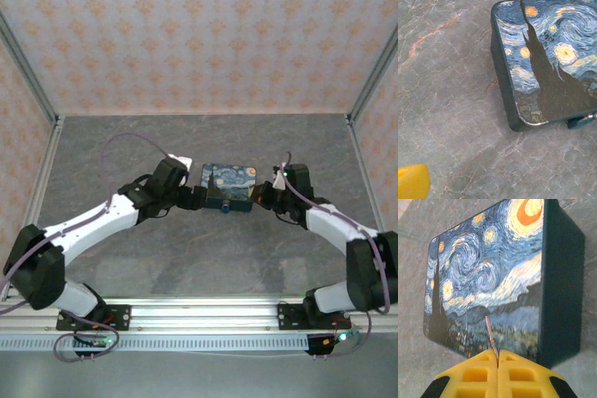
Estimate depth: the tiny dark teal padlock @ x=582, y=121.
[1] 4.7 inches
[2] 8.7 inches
[2] 8.7 inches
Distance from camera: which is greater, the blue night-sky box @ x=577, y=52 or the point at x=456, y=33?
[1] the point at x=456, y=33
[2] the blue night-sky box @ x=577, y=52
[1] the point at x=456, y=33
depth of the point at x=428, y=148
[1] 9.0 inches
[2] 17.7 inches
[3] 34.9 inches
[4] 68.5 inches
[1] 9.0 inches
